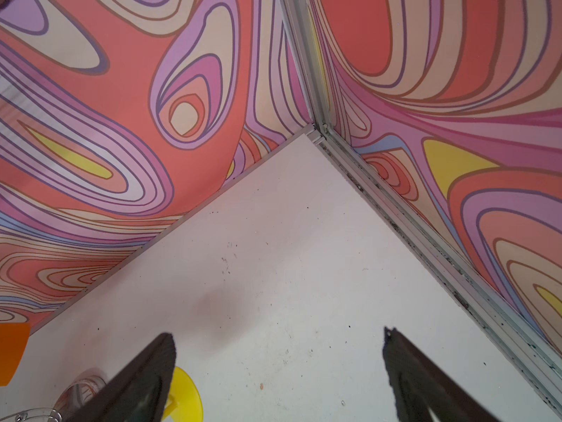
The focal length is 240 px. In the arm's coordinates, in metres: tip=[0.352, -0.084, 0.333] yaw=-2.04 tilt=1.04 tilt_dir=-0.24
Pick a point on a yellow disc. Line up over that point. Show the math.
Yellow disc: pixel (184, 402)
Spot straight below the gripper: (349, 354)
Error right in the picture ~ -0.176 m
Error up in the picture ~ -0.043 m
Picture right, in the arm's axes = (cos(yaw), sin(yaw)) = (cos(-2.04), sin(-2.04)) = (-0.452, -0.892)
Picture up, in the arm's axes = (-sin(yaw), cos(yaw)) = (0.892, -0.452)
Move = error right * picture right + error up * picture up = -0.176 * (-0.452, -0.892) + (-0.043) * (0.892, -0.452) = (0.041, 0.176) m
Goal = tip + move = (0.352, -0.084) + (0.041, 0.176) = (0.393, 0.092) m
Length of the move = sqrt(0.041**2 + 0.176**2) = 0.181 m
Lined up to begin with (within 0.02 m)? 0.181 >= 0.02, so no
